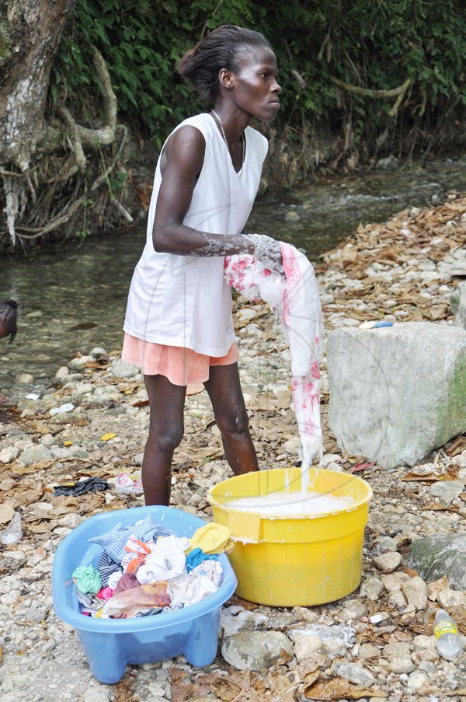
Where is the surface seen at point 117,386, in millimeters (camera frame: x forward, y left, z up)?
(4406, 630, -195)

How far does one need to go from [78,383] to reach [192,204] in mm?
2467

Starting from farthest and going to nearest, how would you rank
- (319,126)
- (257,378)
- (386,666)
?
(319,126) → (257,378) → (386,666)

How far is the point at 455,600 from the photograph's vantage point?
227cm

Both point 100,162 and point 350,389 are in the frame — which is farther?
point 100,162

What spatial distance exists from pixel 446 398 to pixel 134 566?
1.39 m

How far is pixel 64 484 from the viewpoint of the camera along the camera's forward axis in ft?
10.5

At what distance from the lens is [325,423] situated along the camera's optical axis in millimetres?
3629

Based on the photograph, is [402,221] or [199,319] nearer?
[199,319]

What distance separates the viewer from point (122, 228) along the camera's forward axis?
7781 mm

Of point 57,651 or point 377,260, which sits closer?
point 57,651

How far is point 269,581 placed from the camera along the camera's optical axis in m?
2.30

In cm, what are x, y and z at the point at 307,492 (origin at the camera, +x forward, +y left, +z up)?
(253, -23, -44)

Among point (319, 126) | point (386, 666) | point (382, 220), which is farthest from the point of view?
point (319, 126)

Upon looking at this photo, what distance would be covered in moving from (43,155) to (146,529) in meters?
4.91

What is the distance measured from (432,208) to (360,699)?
6.43 metres

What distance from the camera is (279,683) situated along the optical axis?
80.2 inches

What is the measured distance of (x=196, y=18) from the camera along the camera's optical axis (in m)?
8.03

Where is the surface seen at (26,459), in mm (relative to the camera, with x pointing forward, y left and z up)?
(3504, 896, -469)

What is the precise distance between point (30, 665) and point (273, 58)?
1.81 meters

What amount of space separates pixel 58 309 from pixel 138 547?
3.92 metres

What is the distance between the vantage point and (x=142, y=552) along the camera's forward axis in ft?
7.34

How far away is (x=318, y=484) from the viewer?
2.55 metres
